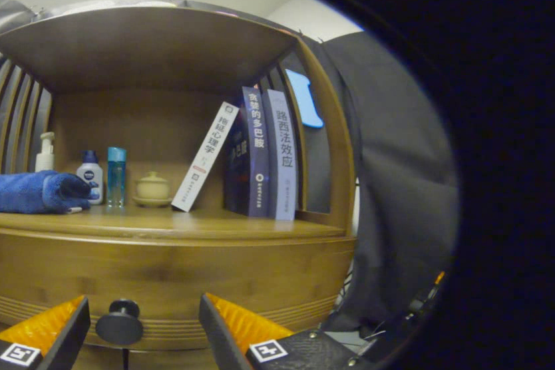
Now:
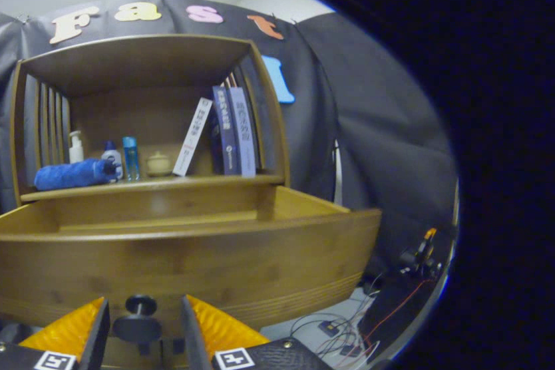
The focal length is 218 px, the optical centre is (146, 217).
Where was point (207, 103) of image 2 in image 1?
[232, 110]
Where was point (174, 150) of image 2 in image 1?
[177, 173]
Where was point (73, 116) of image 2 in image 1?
[54, 116]
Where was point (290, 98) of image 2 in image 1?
[318, 122]
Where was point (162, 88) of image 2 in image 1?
[171, 92]
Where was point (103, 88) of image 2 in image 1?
[97, 83]
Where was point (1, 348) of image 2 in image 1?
on the gripper
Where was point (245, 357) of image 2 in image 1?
on the gripper
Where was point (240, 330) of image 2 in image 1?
on the gripper
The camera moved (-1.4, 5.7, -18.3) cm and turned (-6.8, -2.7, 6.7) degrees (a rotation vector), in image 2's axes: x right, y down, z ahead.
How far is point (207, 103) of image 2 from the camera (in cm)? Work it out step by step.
In image 1: (232, 110)
Lens distortion: too large to triangulate
Depth ≈ 48.1 cm
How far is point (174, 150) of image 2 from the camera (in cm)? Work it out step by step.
In image 1: (177, 173)
Lens distortion: too large to triangulate
Depth ≈ 68.6 cm
